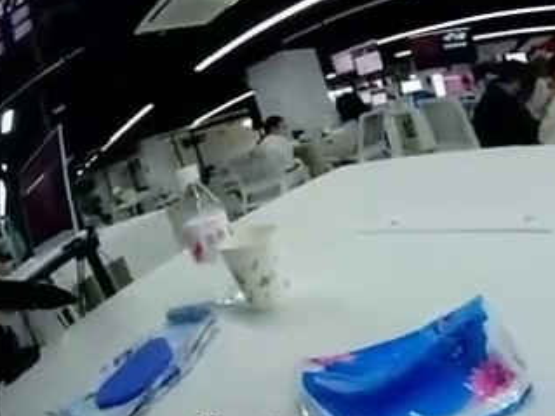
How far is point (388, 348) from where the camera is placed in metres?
0.247

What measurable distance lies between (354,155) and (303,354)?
111.67 inches

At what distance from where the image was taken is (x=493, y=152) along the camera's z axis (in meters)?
0.827

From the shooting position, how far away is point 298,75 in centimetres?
550.4

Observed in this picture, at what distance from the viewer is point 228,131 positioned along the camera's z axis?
5.446 metres

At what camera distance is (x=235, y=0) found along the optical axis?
3.360 meters

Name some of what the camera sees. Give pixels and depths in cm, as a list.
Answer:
- blue pouch (413, 387): 19.1 cm

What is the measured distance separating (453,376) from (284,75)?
570.7 centimetres

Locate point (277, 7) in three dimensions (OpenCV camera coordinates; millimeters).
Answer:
(-105, -2645, 4308)

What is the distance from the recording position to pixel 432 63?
3.014 metres

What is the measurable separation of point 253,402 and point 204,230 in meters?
0.225

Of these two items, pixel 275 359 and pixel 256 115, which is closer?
pixel 275 359

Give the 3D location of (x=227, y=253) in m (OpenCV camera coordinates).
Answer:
(-0.053, 0.046, 0.384)

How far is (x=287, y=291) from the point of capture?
0.425 m

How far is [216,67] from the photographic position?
17.724ft

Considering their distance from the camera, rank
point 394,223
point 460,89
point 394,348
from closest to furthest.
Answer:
1. point 394,348
2. point 394,223
3. point 460,89

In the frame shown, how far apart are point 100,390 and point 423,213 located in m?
0.503

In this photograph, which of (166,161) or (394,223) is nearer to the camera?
(394,223)
